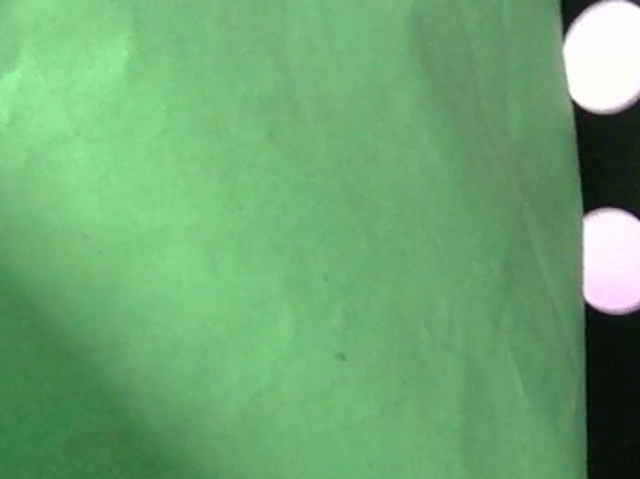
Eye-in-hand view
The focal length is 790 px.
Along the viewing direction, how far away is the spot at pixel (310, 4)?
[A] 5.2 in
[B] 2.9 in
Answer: A
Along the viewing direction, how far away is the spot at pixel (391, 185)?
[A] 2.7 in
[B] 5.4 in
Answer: B
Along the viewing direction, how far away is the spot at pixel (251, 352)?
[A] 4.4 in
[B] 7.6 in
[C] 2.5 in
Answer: A
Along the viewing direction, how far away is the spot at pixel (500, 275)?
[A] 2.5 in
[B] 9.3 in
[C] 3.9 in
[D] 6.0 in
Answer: D
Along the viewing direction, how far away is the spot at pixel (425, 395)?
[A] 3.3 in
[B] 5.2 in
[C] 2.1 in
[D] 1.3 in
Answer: B
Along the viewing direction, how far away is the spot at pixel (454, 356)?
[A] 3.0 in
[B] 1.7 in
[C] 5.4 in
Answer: C
